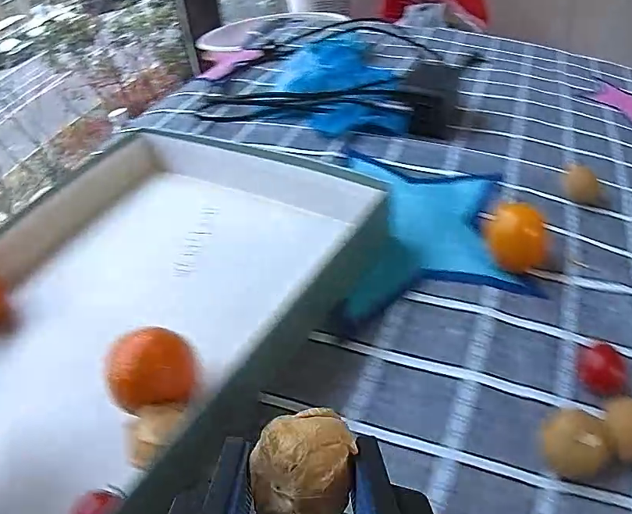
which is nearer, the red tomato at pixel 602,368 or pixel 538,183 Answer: red tomato at pixel 602,368
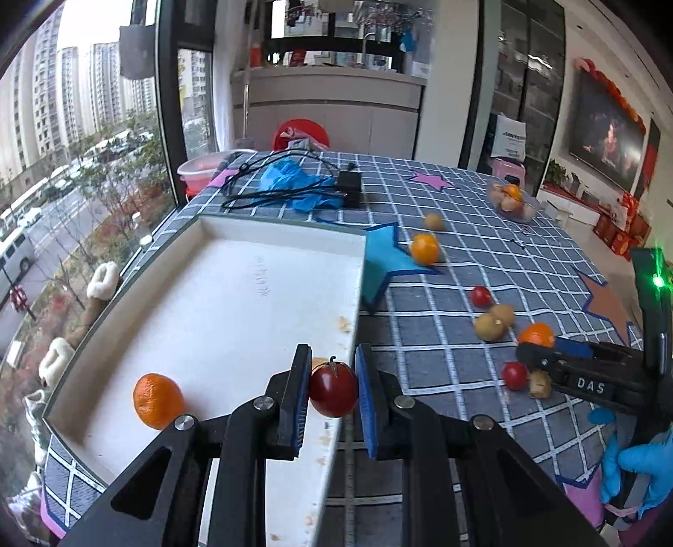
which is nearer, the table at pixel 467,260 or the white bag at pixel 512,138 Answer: table
